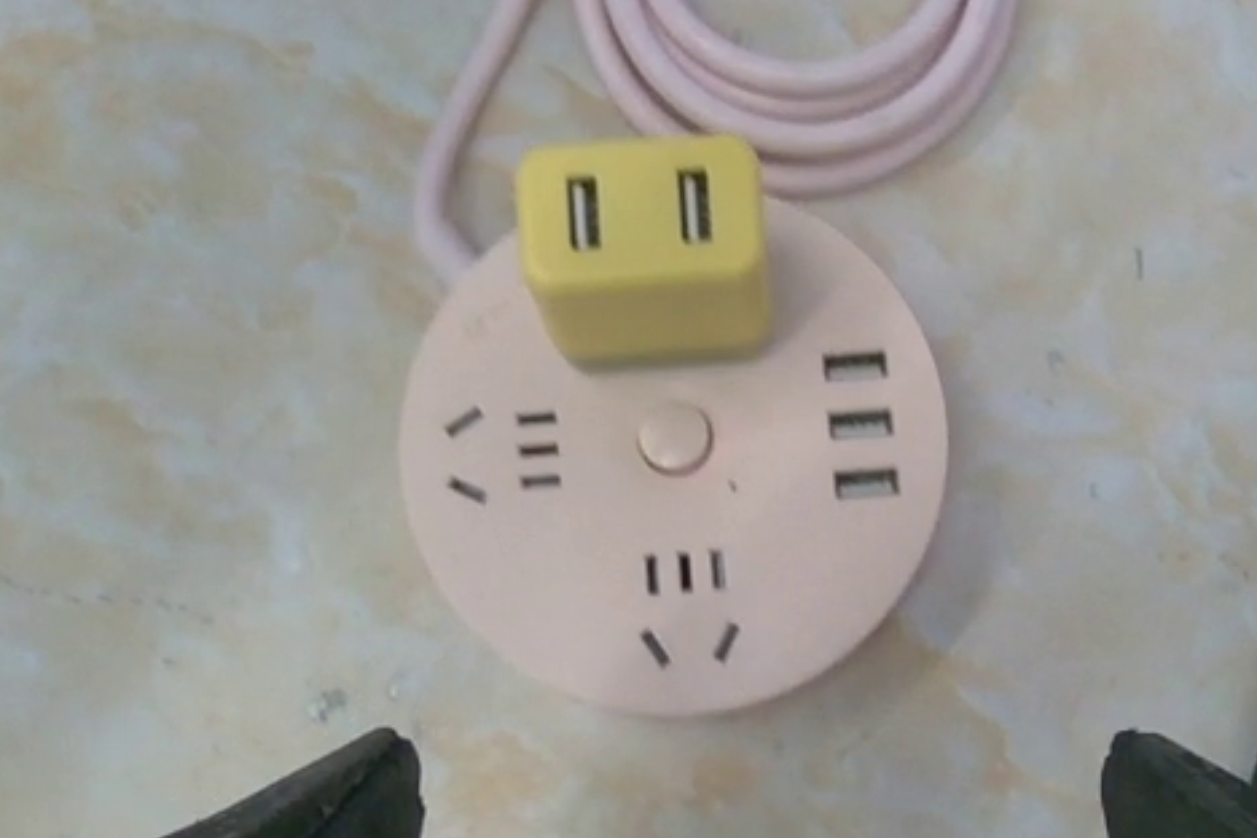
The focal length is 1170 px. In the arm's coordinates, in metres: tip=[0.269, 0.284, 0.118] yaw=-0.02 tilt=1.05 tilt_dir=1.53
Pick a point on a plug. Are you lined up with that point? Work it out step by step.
Plug: pixel (637, 208)
Going straight down, the gripper lands at: (761, 774)
Gap right in the picture: about -0.022 m
Gap up in the picture: about 0.088 m
Picture right, in the arm's axes = (cos(yaw), sin(yaw)) = (cos(-0.02), sin(-0.02)) = (1.000, -0.020)
Picture up, in the arm's axes = (-sin(yaw), cos(yaw)) = (0.020, 1.000)
Move = gap right * picture right + gap up * picture up = -0.022 * (1.000, -0.020) + 0.088 * (0.020, 1.000) = (-0.020, 0.088) m
Target = tip + move = (0.269, 0.284) + (-0.020, 0.088) = (0.249, 0.372) m
Distance to move = sqrt((-0.020)^2 + 0.088^2) = 0.090 m
Lined up (within 0.02 m)? 0.090 >= 0.02, so no
